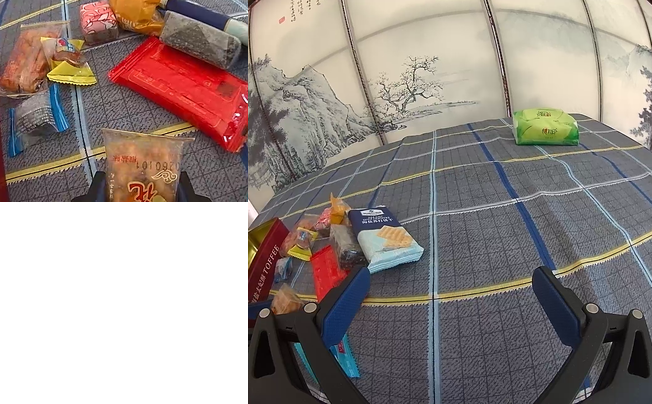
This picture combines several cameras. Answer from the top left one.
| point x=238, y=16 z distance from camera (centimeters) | 22 |
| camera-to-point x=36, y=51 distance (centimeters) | 19 |
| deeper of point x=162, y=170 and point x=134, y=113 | point x=134, y=113 |
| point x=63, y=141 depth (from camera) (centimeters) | 16 |
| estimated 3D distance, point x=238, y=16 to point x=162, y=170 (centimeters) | 21 |
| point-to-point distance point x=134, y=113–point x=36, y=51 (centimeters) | 11 |
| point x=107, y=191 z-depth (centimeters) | 11 |
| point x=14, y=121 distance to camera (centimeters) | 16 |
